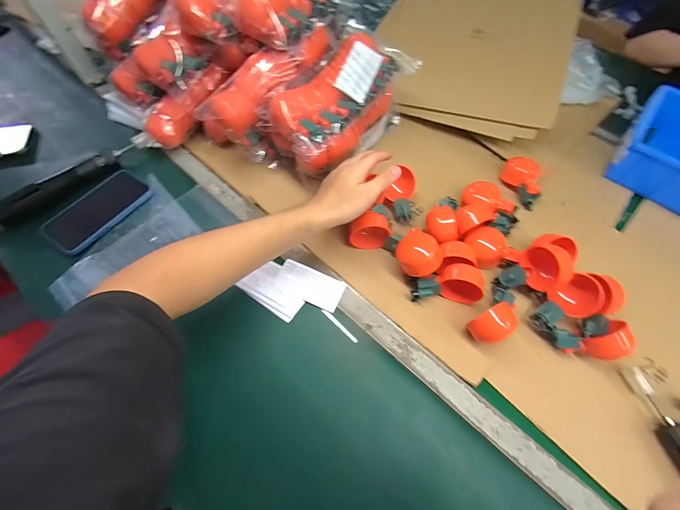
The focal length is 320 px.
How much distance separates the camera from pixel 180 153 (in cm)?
59.9

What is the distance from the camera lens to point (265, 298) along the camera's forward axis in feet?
1.521

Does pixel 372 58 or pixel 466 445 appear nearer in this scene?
pixel 466 445

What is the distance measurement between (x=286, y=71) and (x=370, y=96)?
0.457ft

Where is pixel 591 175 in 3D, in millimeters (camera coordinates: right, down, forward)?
(489, -155, 617)

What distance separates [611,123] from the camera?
72.0 centimetres

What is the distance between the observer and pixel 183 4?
46.6cm

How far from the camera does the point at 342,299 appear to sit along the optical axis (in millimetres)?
472

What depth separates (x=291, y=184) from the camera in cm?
57.6

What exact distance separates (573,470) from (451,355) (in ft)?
0.600

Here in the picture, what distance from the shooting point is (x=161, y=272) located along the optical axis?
12.32 inches

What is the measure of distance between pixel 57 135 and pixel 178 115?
28.4cm

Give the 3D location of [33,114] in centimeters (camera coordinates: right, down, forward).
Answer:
(-64.9, -29.8, 67.1)

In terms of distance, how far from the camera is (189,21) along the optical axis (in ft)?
1.562

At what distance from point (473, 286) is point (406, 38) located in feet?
2.071

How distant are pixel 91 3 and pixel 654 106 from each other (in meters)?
0.973

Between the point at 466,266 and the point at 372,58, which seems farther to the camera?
the point at 372,58

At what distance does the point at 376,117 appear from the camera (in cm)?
56.8

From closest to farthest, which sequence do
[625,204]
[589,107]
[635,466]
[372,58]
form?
[635,466] < [372,58] < [625,204] < [589,107]

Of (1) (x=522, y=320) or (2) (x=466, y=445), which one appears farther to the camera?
(1) (x=522, y=320)

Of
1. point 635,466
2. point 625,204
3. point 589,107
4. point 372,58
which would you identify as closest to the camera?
point 635,466

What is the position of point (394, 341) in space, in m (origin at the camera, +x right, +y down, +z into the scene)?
(0.076, 0.121, 0.446)

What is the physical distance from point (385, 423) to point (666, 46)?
106.1 centimetres
